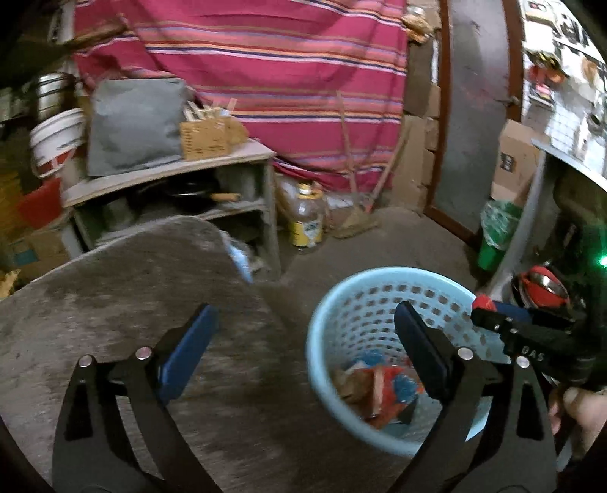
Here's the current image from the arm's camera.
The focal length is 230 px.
Depth to the surface at (x=448, y=209), please. Give it in m. -> Around 1.390 m.
Judging by depth only, is the surface at (x=412, y=417) nearer to the viewer than the surface at (x=250, y=108)? -> yep
Compare the surface at (x=196, y=369) with the surface at (x=436, y=136): which one is closer to the camera? -> Should be the surface at (x=196, y=369).
Depth estimate for the surface at (x=250, y=143), please. Give it in m. -> Roughly 0.861 m from the viewpoint.
